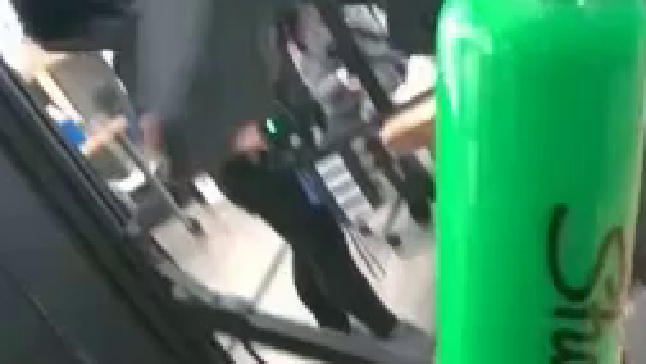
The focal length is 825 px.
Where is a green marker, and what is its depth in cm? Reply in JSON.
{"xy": [547, 272], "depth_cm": 6.7}
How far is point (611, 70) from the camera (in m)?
0.062
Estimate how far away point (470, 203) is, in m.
0.067
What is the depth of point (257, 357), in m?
0.692
